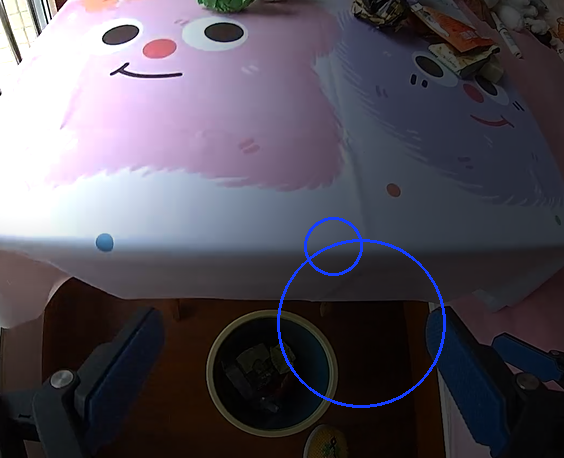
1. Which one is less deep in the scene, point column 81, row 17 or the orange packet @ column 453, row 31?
point column 81, row 17
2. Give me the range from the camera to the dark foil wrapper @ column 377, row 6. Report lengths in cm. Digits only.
31.9
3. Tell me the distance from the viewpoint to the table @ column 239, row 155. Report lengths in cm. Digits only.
23.7
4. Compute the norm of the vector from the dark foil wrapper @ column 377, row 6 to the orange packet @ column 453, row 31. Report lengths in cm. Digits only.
11.0
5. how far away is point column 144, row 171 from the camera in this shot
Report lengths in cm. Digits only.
21.8
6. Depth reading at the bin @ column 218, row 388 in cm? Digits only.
55.2
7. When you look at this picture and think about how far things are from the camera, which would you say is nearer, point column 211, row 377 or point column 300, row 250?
point column 300, row 250
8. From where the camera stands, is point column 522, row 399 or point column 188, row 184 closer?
point column 522, row 399
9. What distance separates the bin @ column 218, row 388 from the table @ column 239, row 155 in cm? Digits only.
47.4
